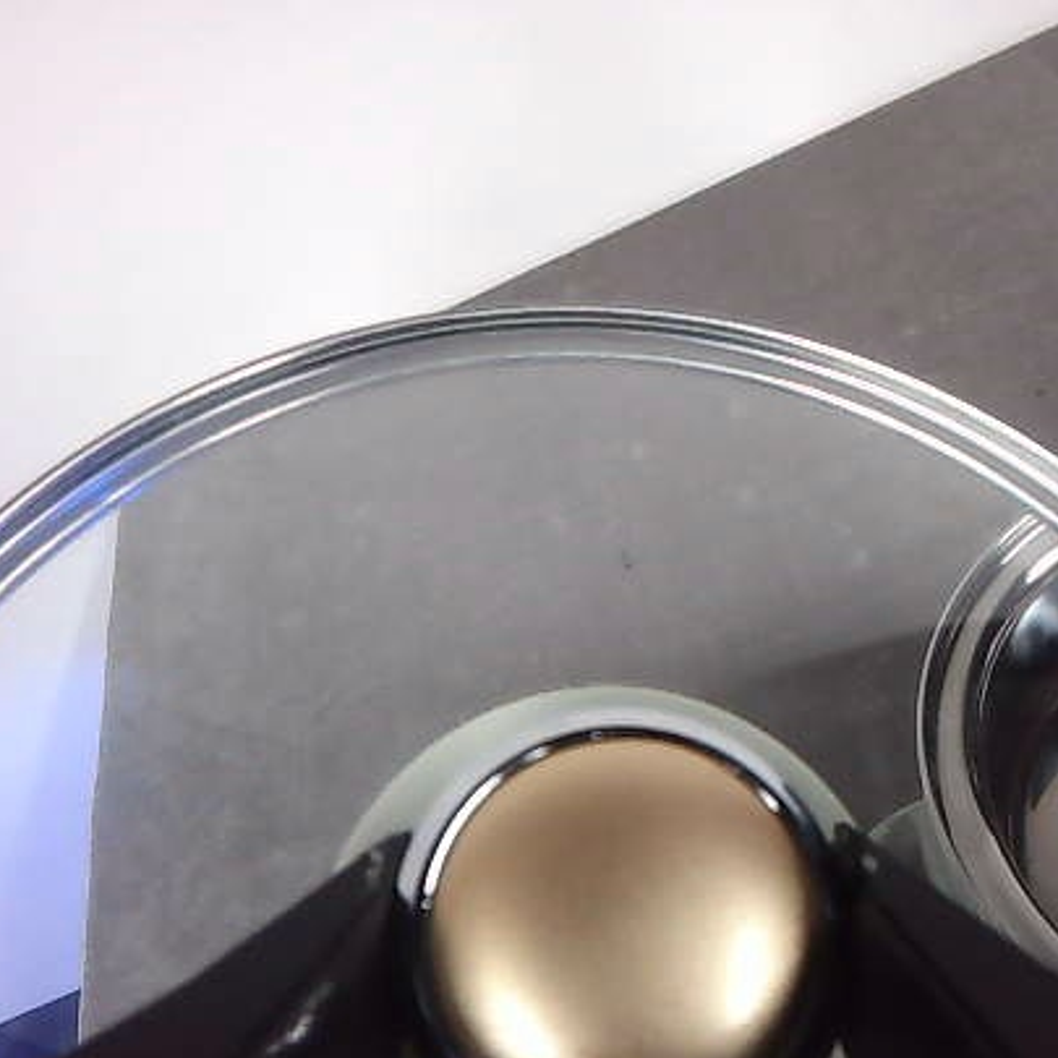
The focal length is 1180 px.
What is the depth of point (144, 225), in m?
0.743
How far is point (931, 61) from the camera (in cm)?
79.2
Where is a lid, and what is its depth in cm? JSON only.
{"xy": [395, 560], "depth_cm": 73.6}
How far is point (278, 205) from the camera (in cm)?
75.4
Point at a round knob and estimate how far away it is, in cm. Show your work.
Position in the image: (628, 902)
Opposite edges: (429, 900), (809, 973)
Span in pixels = √((809 - 429)² + (973 - 900)²) = 387 px
Actual span ≈ 3.5 cm
Depth = focal length · actual span / span in pixels = 1180 · 3.5 / 387 = 10.7 cm
